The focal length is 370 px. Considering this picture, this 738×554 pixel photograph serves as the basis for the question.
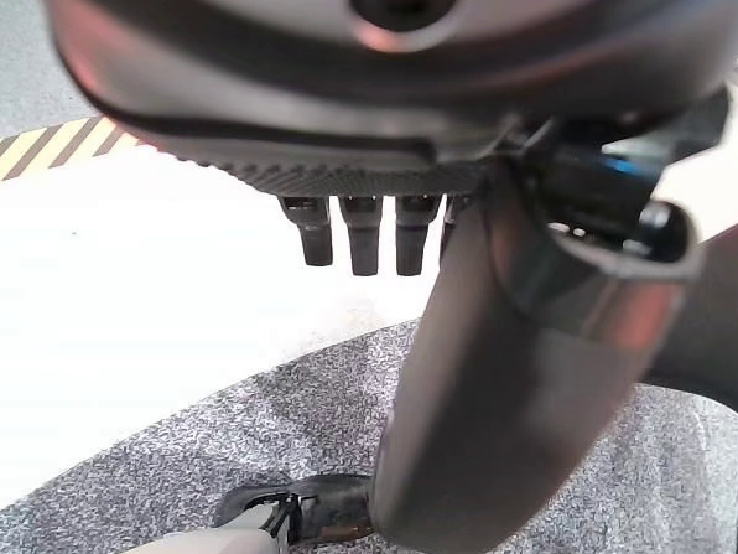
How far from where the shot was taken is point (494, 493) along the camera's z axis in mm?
75

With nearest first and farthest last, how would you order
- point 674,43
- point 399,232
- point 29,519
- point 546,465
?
point 674,43
point 546,465
point 399,232
point 29,519

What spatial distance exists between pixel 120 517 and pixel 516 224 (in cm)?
53.4

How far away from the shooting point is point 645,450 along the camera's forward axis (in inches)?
20.07

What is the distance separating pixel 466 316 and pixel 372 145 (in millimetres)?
33

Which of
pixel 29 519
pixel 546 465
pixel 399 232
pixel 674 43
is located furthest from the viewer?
pixel 29 519

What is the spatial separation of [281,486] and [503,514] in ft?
1.366

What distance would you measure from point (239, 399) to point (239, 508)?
116 mm

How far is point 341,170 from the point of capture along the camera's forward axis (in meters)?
0.074

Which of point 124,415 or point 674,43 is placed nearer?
point 674,43

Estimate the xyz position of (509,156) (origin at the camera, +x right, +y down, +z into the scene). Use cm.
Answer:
(2.4, -2.0, 6.1)

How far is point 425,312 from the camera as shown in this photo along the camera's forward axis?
0.083 meters

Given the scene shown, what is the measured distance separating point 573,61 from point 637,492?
65.2cm

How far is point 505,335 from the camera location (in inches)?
2.34

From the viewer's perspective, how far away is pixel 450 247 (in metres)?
0.074

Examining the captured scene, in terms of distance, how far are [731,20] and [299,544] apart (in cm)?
49.5

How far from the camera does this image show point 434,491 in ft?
0.262

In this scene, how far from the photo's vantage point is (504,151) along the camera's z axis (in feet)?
0.199

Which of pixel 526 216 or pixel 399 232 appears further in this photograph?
pixel 399 232

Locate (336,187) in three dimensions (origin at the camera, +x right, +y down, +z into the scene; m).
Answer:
(-0.007, -0.020, 0.085)

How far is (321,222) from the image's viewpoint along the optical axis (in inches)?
5.95

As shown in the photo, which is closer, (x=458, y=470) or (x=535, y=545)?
(x=458, y=470)

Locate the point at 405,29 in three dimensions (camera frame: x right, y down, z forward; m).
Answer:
(0.005, -0.032, 0.048)
